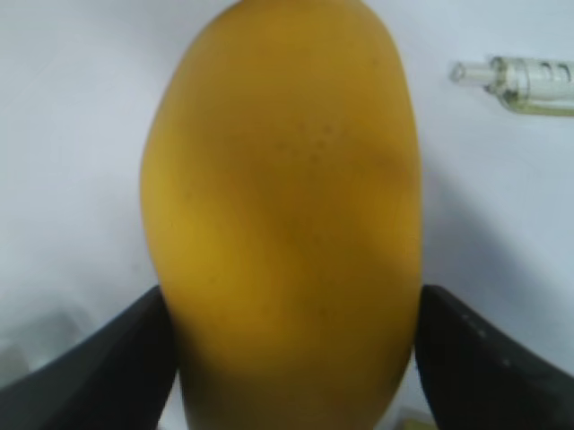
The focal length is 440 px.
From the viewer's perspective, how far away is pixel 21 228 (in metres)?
0.135

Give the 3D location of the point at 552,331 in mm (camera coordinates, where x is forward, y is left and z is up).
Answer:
(138, -82, -41)

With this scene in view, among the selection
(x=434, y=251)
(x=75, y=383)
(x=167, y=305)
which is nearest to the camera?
(x=75, y=383)

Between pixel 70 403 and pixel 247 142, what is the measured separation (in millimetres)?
50

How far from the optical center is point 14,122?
0.433 feet

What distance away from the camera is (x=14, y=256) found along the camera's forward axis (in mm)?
135

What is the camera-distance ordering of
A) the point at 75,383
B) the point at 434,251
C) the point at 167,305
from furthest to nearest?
1. the point at 434,251
2. the point at 167,305
3. the point at 75,383

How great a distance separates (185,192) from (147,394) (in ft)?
0.160

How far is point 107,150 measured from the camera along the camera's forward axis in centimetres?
13.3

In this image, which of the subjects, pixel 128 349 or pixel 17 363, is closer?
pixel 128 349

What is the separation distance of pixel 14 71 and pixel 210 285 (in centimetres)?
9.7

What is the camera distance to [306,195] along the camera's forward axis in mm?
79

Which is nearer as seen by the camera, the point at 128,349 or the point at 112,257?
the point at 128,349

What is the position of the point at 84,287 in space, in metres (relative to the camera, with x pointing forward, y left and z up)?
(0.136, 0.062, -0.027)

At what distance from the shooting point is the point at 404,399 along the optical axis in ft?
0.459

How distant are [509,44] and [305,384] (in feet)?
0.364

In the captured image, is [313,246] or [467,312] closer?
[313,246]

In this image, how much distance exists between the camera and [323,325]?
0.082 m

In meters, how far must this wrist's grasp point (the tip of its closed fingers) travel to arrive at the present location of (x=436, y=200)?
0.057

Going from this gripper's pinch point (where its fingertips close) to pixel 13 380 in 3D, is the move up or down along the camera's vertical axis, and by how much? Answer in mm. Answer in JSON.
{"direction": "down", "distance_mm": 22}

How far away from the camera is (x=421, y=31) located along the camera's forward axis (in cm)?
13.0

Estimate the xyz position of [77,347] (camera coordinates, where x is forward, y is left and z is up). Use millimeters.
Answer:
(86, 41, -29)

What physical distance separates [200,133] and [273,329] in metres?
0.038

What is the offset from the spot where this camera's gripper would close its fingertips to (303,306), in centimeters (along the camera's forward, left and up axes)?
(-3.9, 0.0, 1.5)

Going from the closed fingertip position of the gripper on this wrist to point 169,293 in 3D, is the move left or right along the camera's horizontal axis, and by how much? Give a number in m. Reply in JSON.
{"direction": "left", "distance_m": 0.027}

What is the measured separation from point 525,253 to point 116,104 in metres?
0.131

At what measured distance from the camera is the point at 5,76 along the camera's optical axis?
0.429 ft
